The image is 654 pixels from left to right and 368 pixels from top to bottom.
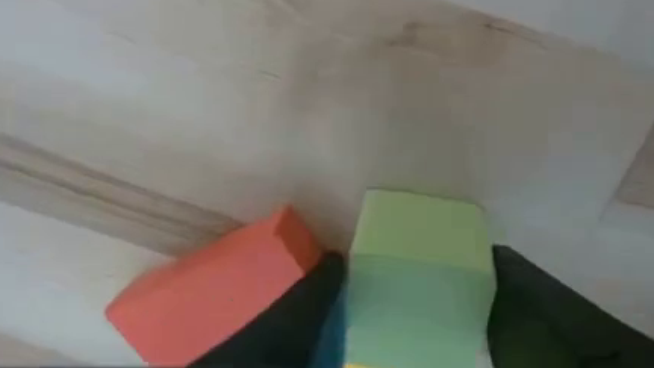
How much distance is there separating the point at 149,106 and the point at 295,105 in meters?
0.037

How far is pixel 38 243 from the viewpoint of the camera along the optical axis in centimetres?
15.0

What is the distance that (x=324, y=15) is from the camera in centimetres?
10.6

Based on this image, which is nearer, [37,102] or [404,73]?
[404,73]

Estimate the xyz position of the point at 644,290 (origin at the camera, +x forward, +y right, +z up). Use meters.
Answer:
(0.118, 0.081, -0.027)

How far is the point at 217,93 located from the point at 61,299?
3.55 inches

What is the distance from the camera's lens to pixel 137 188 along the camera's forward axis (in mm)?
135

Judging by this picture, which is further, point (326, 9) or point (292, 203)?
point (292, 203)

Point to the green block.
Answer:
(418, 285)

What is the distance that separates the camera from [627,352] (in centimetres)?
5.9

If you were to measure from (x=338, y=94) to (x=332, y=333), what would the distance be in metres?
0.055

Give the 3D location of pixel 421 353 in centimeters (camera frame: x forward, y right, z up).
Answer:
(9.7, 1.9, -3.4)

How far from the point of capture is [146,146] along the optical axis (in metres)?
0.129

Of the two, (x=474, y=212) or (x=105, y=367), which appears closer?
(x=474, y=212)

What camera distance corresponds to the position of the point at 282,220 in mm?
125

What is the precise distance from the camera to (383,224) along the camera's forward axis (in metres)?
0.102

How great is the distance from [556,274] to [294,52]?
0.279 feet

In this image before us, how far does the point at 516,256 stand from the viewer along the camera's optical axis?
0.101 meters
